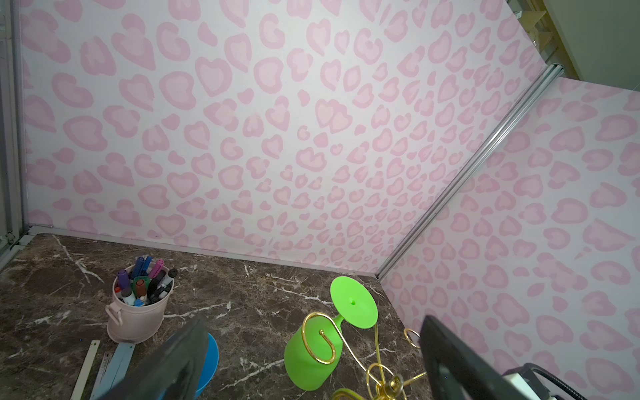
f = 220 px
Input: How far do you reckon the spot at 266,69 is from the spot at 97,109? [cm]
Output: 35.0 centimetres
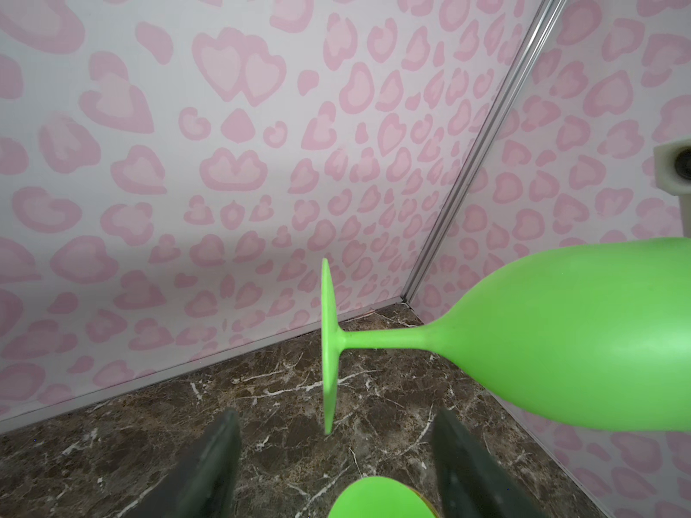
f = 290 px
Input: How far do you reckon the spot at 587,73 is from the spot at 59,487? [cm]
Output: 109.1 centimetres
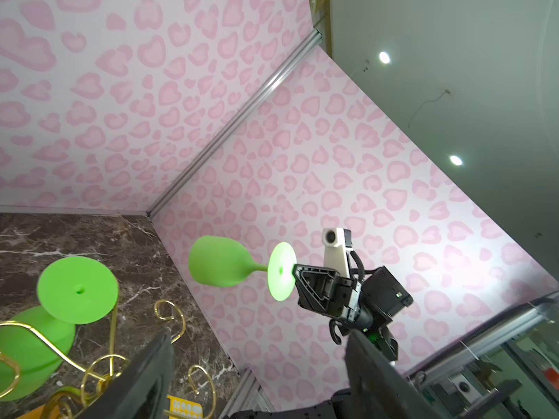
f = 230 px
Input: How far do you reckon the spot at 71,183 is from the spot at 162,357? [cm]
Output: 79.7 centimetres
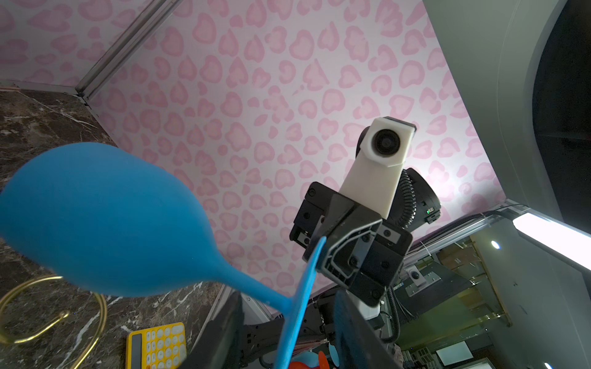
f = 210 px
Input: How far do you reckon the spot at 213,101 is from the spot at 142,96? [cm]
Output: 23.2 centimetres
